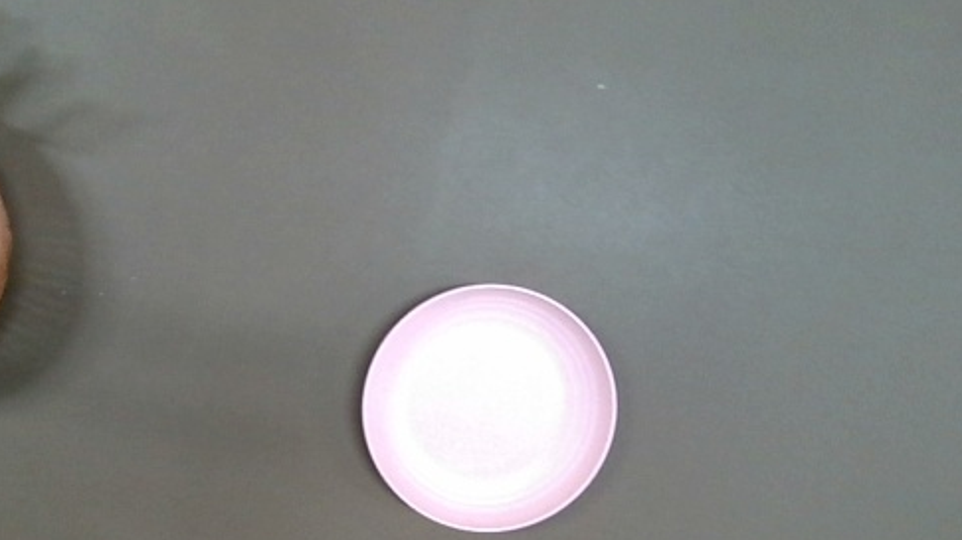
Report the depth value at the pink plate located at 489,386. Use centimeters. A rough figure will do.
61 centimetres
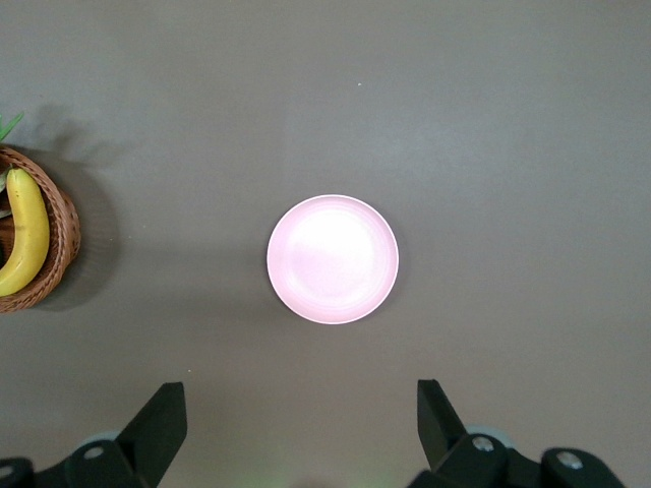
Report the depth value at the yellow banana located at 23,264. Use centimeters. A rough figure will do.
57 centimetres
